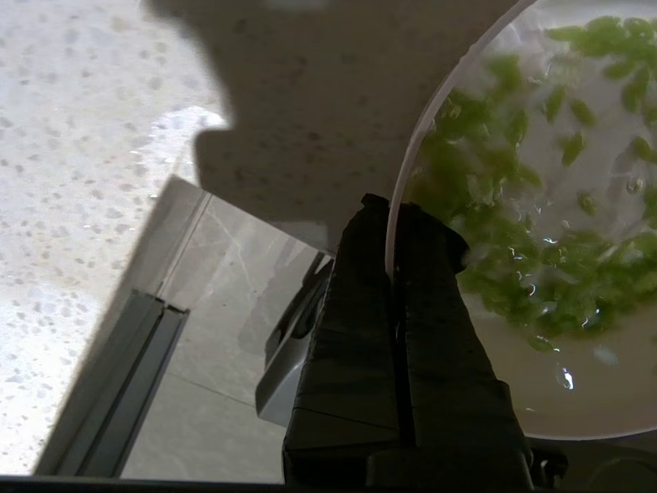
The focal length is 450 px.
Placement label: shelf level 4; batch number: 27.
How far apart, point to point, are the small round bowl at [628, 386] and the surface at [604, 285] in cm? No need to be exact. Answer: 4
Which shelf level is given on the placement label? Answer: The placement label gives shelf level 4.
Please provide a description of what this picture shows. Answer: A black gripper holds the rim of a pale bowl containing small green pieces in liquid, above a speckled light-coloured surface.
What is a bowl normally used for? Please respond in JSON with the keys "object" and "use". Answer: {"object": "bowl", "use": "holding food or liquid"}
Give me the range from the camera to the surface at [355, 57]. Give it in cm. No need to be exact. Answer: 12
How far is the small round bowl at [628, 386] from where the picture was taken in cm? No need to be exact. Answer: 16
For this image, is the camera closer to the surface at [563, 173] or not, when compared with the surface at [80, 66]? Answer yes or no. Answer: no
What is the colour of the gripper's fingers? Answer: Black.
